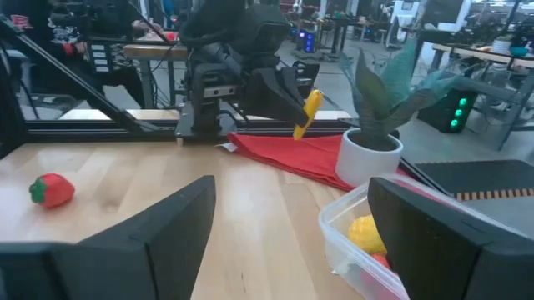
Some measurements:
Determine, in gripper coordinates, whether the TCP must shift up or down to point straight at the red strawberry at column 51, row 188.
The gripper should go down.
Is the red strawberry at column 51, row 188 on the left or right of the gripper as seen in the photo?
Should be left.
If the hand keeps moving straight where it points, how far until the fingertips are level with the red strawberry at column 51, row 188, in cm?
21.5 cm along the approach axis.
